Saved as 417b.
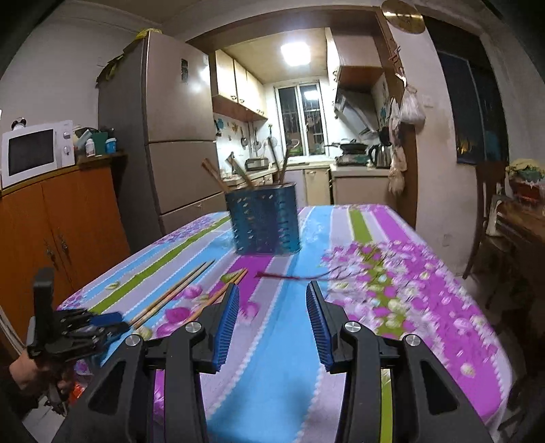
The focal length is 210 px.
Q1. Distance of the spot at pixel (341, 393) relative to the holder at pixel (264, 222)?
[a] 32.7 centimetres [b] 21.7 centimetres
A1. a

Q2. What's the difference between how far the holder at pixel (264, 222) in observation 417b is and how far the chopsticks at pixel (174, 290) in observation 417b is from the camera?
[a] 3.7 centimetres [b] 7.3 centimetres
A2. b

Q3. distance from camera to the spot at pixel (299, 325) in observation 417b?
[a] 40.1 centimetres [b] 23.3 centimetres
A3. b

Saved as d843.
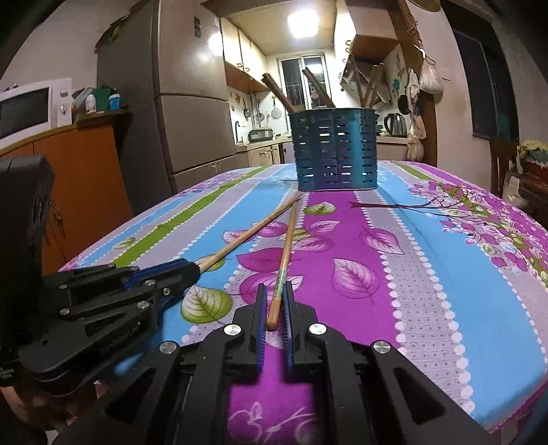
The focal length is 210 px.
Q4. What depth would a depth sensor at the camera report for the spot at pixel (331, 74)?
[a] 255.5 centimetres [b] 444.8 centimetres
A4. a

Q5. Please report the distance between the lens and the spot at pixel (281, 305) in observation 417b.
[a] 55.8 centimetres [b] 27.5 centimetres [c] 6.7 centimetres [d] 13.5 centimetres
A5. b

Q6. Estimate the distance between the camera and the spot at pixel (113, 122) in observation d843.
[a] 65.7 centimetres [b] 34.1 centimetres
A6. a

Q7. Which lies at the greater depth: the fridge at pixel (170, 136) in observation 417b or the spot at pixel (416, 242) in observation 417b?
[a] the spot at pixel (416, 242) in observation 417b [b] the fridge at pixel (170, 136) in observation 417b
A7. b

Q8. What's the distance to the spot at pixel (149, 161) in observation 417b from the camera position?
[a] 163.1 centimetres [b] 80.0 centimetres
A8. b

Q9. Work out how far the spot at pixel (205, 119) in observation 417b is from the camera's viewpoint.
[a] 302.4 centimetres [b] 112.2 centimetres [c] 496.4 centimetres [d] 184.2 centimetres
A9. b

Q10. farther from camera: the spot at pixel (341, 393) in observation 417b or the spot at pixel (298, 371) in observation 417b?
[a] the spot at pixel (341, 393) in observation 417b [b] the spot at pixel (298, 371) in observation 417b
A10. b

